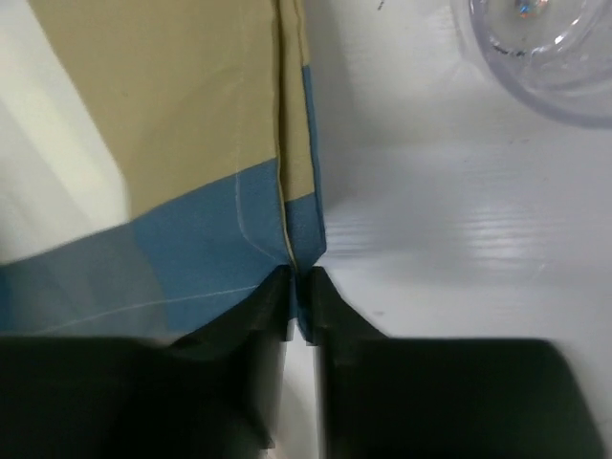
- Under 100 millimeters from the camera, point [285, 85]?
- No
- Under 100 millimeters from the camera, point [160, 157]?
- No
- Under 280 millimeters from the camera, point [265, 142]?
- Yes
- Under 90 millimeters from the camera, point [286, 163]?
- No
- Under 300 millimeters from the camera, point [584, 286]?
- Yes
- Under 130 millimeters from the camera, point [321, 66]?
- No
